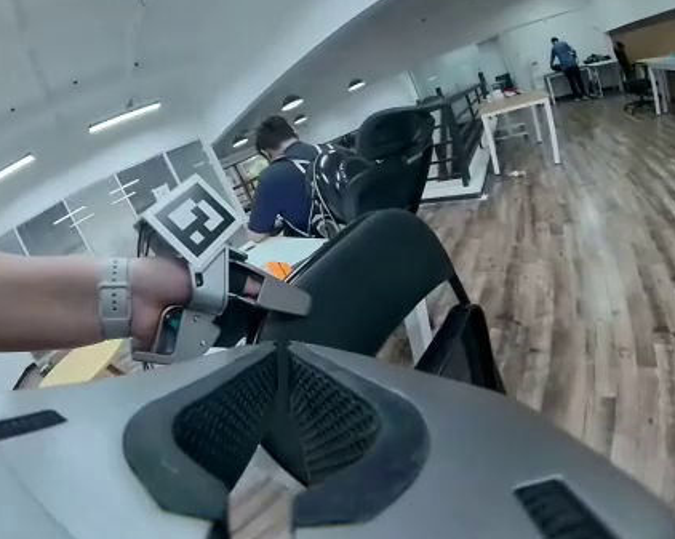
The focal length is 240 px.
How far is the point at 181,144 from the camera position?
12.246 feet

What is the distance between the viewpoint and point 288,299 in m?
0.263

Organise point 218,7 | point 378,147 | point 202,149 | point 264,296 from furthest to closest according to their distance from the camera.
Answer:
1. point 202,149
2. point 218,7
3. point 378,147
4. point 264,296

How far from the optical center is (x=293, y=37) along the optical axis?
2084 mm

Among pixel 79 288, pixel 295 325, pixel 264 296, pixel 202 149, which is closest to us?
pixel 79 288

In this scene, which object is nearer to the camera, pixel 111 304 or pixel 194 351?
pixel 111 304

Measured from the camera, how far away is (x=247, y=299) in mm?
226

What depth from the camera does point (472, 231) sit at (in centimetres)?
192.0

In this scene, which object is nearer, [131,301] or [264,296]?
[131,301]

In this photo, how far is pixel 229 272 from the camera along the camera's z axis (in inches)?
8.22

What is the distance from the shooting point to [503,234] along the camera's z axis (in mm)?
1723

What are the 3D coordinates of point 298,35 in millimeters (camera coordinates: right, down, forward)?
(-315, -2752, 2044)

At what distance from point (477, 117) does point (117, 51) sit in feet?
17.988

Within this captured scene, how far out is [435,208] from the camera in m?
2.500

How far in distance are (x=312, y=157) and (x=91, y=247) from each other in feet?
15.176

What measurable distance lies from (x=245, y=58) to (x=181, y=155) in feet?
7.866

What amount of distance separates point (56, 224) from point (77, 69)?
104.46 inches

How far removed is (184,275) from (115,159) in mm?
5023

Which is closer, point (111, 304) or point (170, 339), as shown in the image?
point (111, 304)

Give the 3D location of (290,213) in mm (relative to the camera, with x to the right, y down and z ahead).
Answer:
(-197, -238, 997)

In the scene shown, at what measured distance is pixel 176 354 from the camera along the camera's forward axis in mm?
177

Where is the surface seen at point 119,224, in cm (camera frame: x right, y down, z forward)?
(-391.4, -67.5, 319.3)

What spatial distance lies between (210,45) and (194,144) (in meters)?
2.035
